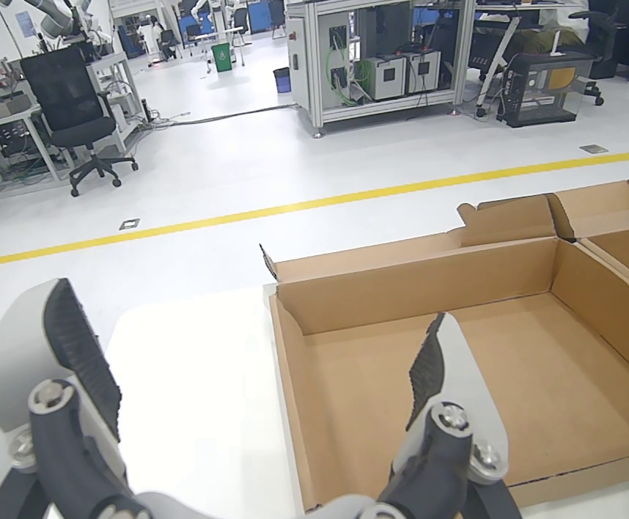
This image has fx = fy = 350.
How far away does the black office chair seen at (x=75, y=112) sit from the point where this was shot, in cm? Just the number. 273.6
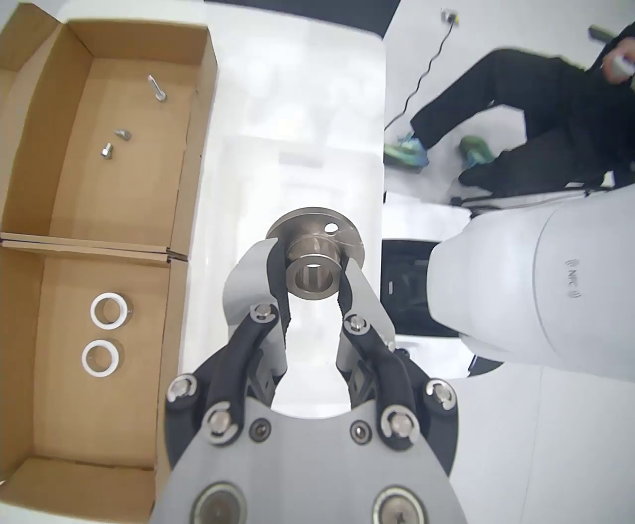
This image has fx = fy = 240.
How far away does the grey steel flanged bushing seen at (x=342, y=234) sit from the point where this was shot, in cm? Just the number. 12.7
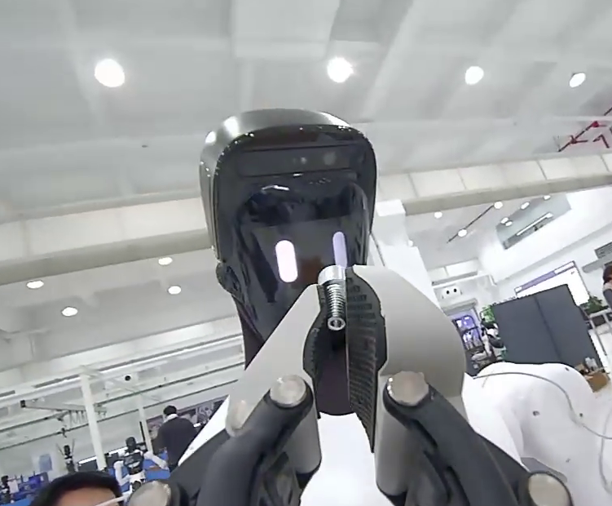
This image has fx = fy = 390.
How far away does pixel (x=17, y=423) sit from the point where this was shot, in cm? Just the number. 569.5
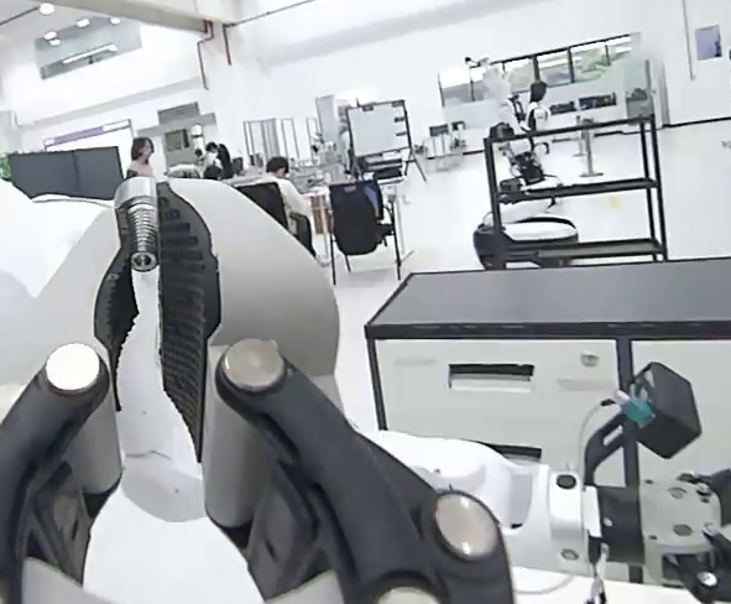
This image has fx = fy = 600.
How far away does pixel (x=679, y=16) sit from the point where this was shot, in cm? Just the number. 487.7
